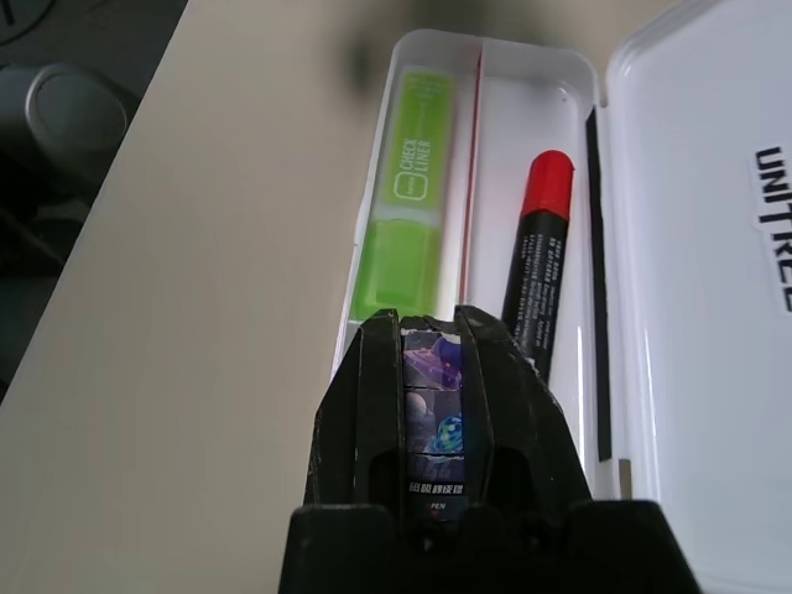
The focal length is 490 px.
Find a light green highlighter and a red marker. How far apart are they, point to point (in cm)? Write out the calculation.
Light green highlighter: pixel (400, 260), depth ≈ 15.9 cm
Red marker: pixel (529, 316), depth ≈ 15.2 cm
Offset across the image ≈ 4.4 cm
Depth offset = 15.9 - 15.2 = 0.7 cm
Distance = sqrt(offset across the image^2 + depth offset^2) = sqrt(4.4^2 + 0.7^2) = 4.5 cm
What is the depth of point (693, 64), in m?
0.17
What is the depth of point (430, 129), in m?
0.18
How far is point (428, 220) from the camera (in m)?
0.17
